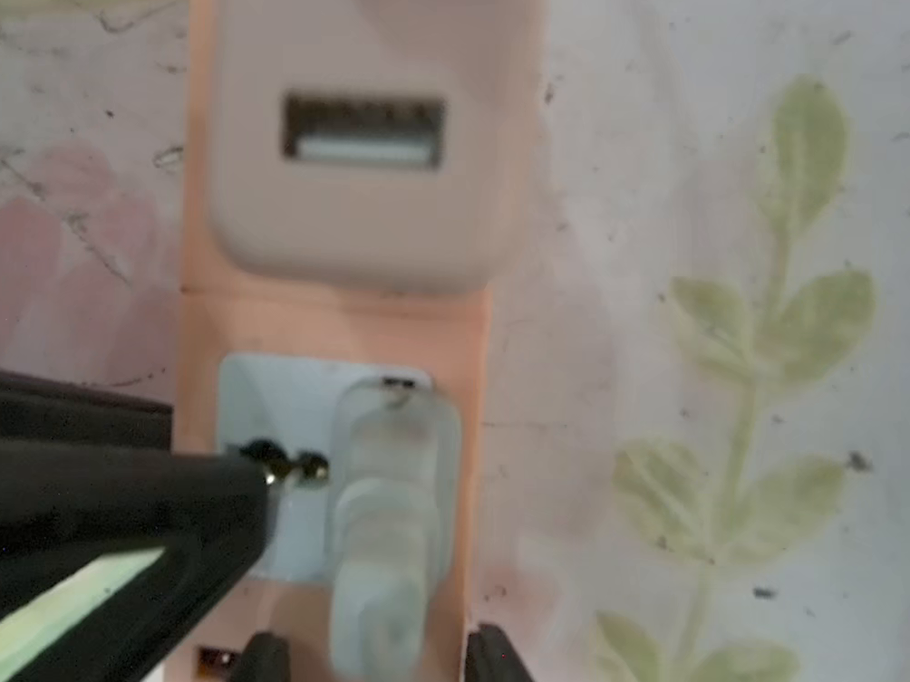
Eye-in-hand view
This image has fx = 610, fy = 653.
For the grey plug at (394, 471), what's the left/right correction for the gripper?
0.003 meters to the right
Is moving up or moving down in the wrist cam view what aims the gripper at the grey plug at (394, 471)?
up
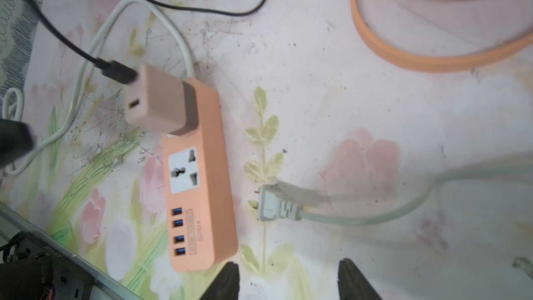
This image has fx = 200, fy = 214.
For the pink adapter at (156, 104), what's the left/right correction for the gripper?
0.096 meters to the left
Is moving up or moving down in the wrist cam view what aims the gripper at the pink adapter at (156, 104)?
up
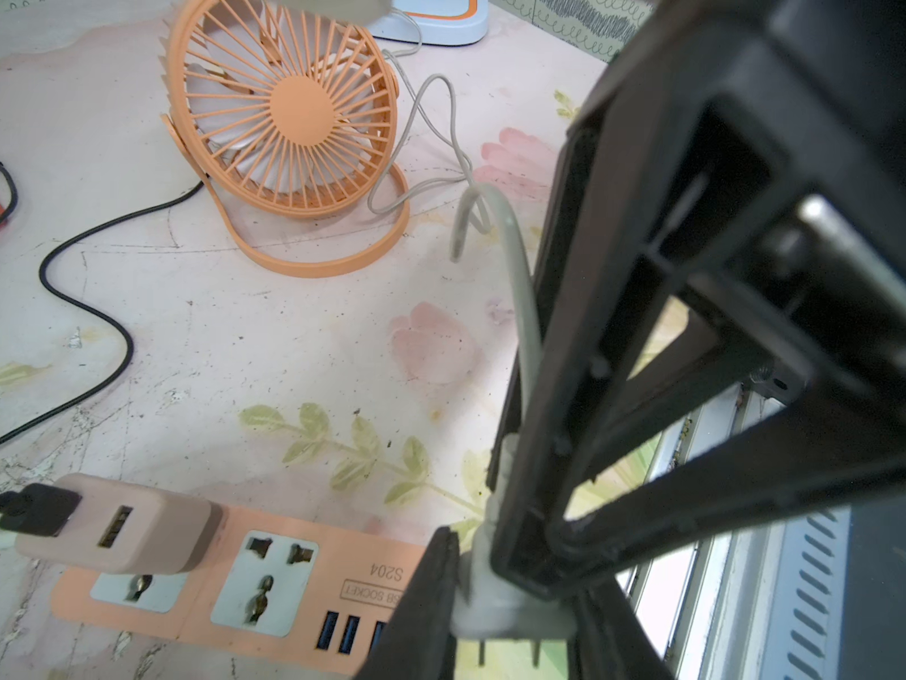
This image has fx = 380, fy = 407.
For the white two-pin plug at (498, 607), what's the left/right correction for the gripper?
0.002 meters to the left
Is moving up or moving down in the wrist cam view what aims the gripper at the peach-orange power strip at (333, 553)?
down
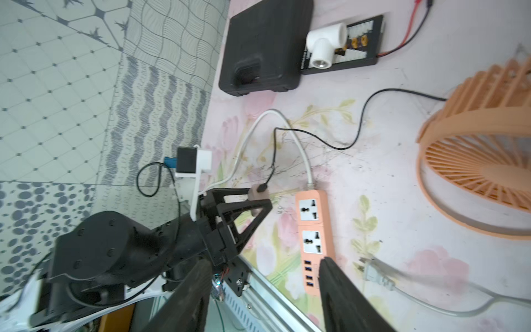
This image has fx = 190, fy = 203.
For the peach-orange power strip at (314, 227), what's the left/right correction for the gripper?
0.086 meters to the right
Is moving up or moving down in the wrist cam view what aims the gripper at the two-pin plug?
down
